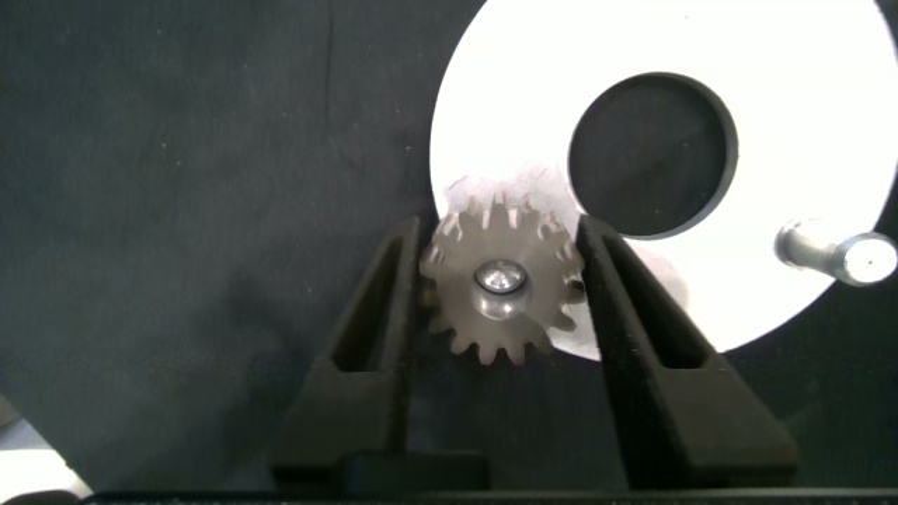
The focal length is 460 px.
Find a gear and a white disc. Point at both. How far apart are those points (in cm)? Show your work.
Gear: at (503, 267), depth ≈ 11.6 cm
White disc: at (787, 61), depth ≈ 12.7 cm
Offset in the image plane ≈ 9.9 cm
Depth offset = 12.7 − 11.6 = 1.1 cm
Total distance = √(offset in the image plane² + depth offset²) = √(9.9² + 1.1²) = 10.0 cm
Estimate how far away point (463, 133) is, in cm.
14.0
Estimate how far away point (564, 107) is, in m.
0.135
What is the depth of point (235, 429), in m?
0.188
